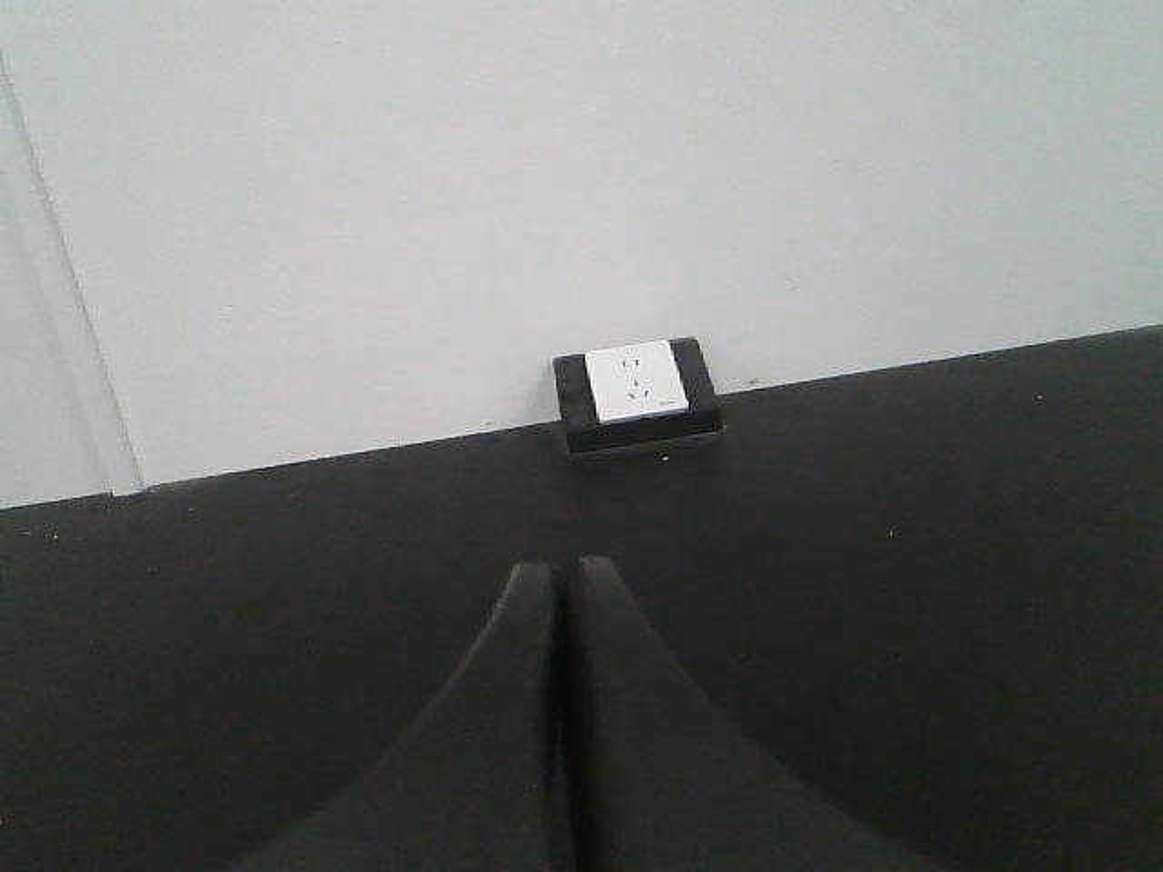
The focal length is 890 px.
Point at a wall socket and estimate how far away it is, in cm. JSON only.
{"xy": [636, 382], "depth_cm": 84.4}
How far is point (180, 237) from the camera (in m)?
0.801
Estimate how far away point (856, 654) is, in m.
0.512
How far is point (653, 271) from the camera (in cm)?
86.5
